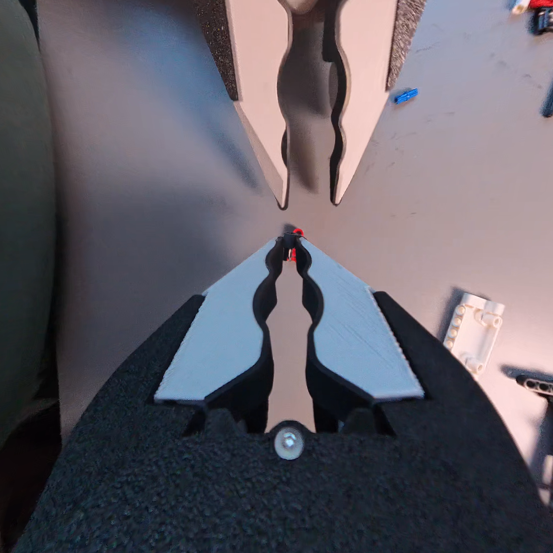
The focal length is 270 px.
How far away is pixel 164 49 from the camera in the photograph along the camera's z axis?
20.1cm

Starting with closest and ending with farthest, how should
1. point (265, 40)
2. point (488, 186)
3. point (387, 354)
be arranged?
1. point (387, 354)
2. point (265, 40)
3. point (488, 186)

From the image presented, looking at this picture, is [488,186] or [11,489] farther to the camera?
[11,489]

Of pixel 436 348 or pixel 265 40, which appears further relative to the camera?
pixel 265 40

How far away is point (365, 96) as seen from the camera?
0.419ft

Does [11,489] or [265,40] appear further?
[11,489]

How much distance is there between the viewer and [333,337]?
3.10 inches

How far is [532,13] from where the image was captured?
0.547ft

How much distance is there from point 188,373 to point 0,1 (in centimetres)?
26.9

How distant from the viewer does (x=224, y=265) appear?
0.666ft

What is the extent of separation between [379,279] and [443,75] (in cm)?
14.7

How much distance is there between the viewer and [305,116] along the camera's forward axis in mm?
190

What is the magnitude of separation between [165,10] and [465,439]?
29.7 centimetres

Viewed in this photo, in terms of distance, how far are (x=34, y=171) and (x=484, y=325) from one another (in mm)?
314

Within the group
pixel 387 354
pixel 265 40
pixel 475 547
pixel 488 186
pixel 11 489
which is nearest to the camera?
pixel 475 547

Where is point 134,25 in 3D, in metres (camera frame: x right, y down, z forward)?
(-0.104, -0.187, 0.203)

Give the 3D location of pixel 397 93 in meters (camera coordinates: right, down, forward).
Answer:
(0.085, -0.128, 0.181)

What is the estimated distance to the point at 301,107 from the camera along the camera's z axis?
0.625 feet

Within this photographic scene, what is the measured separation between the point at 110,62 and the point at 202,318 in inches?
9.21

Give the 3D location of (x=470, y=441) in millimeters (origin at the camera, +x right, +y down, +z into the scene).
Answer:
(40, 34, 54)

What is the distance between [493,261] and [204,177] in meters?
0.212

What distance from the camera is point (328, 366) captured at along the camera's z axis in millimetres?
70

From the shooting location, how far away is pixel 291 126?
0.630 ft
